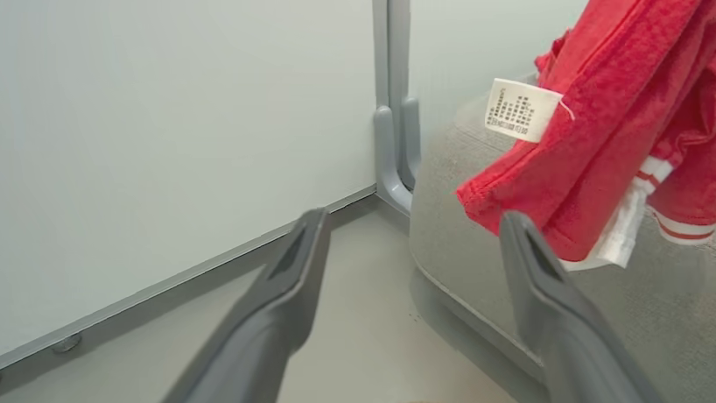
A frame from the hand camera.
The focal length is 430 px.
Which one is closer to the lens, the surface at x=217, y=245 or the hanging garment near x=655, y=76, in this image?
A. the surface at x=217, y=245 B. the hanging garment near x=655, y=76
B

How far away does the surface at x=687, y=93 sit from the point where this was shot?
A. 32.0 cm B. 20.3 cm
B

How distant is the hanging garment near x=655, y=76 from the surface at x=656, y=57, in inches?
0.6 in

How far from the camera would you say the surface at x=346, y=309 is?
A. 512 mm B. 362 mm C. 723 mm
C

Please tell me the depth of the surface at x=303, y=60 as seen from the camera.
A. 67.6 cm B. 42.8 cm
A

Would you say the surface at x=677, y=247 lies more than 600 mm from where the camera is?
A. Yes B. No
B

